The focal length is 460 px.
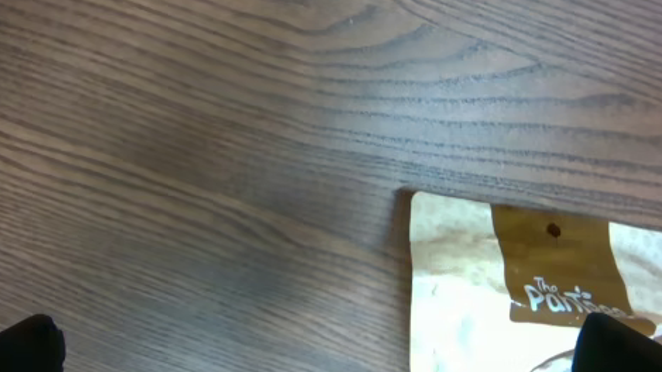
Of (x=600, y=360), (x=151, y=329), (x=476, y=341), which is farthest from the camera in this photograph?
(x=151, y=329)

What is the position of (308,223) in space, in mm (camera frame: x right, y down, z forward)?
(-13, 21, 256)

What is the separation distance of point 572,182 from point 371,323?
0.14 m

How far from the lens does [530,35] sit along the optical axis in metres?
0.25

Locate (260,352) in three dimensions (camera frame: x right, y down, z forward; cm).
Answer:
(-4.1, 9.7, 26.5)

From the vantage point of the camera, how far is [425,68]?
248 mm

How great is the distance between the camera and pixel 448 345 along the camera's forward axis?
9.66 inches

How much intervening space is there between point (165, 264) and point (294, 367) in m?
0.10

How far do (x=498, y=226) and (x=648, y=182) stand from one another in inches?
3.52

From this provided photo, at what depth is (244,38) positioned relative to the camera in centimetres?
24.2

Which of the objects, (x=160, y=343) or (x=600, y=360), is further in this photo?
(x=160, y=343)

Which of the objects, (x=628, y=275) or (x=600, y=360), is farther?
(x=628, y=275)

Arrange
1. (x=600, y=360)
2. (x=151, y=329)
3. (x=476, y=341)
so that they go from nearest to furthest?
(x=600, y=360) < (x=476, y=341) < (x=151, y=329)

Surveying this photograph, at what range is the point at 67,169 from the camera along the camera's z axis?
24.6cm

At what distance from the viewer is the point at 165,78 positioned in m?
0.24

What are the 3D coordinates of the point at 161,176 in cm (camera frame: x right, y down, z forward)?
(-9.4, -0.5, 24.9)

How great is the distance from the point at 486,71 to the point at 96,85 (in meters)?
0.21

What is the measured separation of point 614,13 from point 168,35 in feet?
0.78

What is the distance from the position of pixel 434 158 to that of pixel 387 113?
0.04 meters

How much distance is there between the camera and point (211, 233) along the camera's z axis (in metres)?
0.25

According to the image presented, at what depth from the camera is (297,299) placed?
0.26m

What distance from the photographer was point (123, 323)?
259mm

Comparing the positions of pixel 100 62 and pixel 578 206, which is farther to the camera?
pixel 578 206
